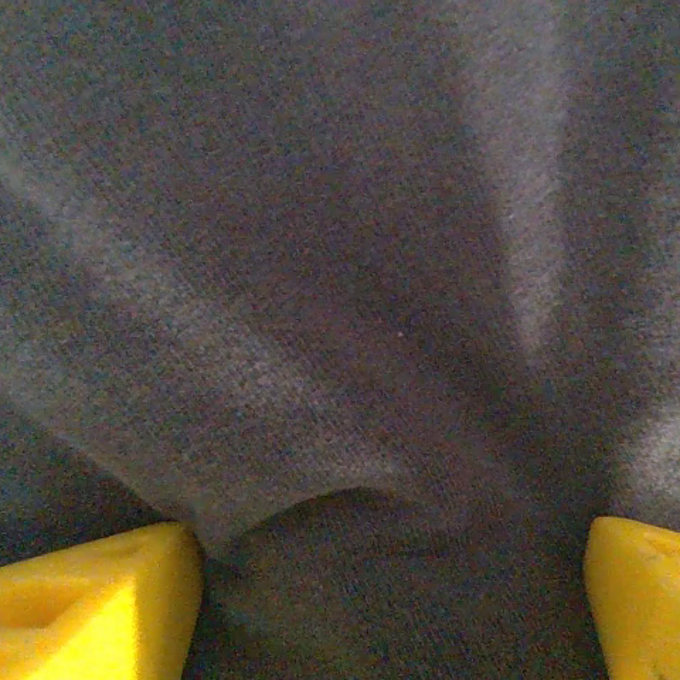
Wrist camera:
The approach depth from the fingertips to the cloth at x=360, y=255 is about 0.5 inches.
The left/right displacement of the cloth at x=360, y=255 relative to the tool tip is 0.2 inches to the left.
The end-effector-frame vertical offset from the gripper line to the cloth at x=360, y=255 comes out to 1.8 inches up.
